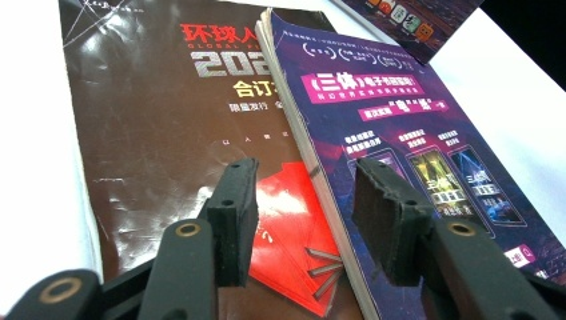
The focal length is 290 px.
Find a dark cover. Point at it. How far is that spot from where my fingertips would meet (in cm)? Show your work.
Where the fingertips would meet: pixel (307, 179), depth ≈ 11.4 cm
Dark cover: pixel (178, 104), depth ≈ 16.1 cm
Ahead = object depth − fingertip depth = 16.1 − 11.4 = 4.7 cm
Right of the fingertips ≈ -6.8 cm
Down from the fingertips ≈ -3.8 cm
Total distance = √(ahead² + right² + down²) = √(4.7² + (-6.8)² + (-3.8)²) = 9.1 cm
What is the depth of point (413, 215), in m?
0.073
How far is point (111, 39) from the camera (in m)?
0.168
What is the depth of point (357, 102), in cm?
20.7
